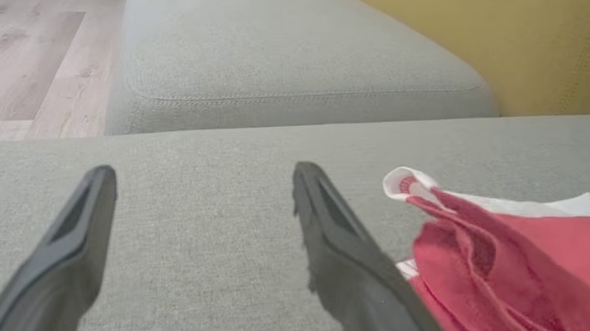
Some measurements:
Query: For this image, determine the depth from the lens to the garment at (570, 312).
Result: 17.4 centimeters, roughly.
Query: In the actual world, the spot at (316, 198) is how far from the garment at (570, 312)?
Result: Around 12.6 centimeters.
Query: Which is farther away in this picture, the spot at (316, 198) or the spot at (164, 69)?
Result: The spot at (164, 69) sits farther back.
